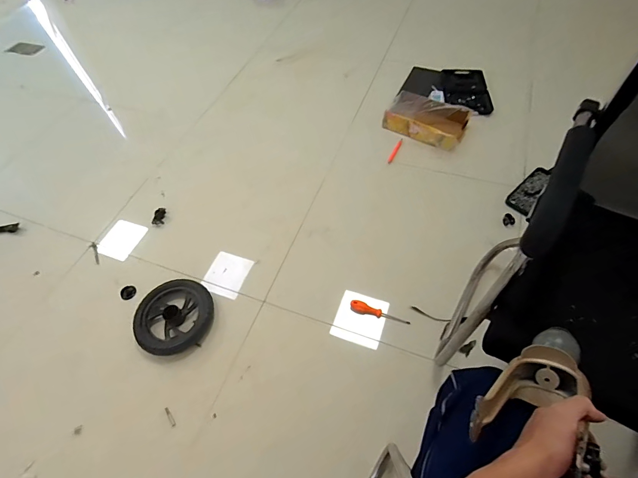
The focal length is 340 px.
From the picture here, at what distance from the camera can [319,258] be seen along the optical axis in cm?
141.9

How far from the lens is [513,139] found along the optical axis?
1436 millimetres

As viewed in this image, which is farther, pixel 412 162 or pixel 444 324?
pixel 412 162

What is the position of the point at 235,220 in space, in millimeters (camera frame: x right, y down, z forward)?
(-341, -75, 1387)

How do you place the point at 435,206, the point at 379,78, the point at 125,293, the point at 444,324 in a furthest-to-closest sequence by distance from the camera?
1. the point at 379,78
2. the point at 435,206
3. the point at 125,293
4. the point at 444,324

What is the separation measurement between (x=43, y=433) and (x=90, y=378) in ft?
0.597

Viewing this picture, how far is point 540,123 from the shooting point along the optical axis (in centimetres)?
138.2

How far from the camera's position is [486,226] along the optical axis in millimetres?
1333

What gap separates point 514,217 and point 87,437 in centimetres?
161.6

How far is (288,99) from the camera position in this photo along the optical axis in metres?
1.899

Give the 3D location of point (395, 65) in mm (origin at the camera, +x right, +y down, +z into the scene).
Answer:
(450, -1017, 1985)

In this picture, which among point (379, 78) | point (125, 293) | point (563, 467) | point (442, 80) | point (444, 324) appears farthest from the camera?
point (379, 78)

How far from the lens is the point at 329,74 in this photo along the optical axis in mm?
2003

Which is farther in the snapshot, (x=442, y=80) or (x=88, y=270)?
(x=442, y=80)

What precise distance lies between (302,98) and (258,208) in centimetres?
84.8

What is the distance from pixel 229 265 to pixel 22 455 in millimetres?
809

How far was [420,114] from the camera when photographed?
1.562 metres

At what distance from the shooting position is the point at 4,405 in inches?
42.08

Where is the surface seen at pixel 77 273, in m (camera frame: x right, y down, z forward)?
(-0.956, 0.135, 1.341)

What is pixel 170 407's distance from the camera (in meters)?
1.031

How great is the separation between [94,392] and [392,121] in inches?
62.31

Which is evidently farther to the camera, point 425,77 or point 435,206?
point 425,77

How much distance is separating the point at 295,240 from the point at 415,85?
1.090 m
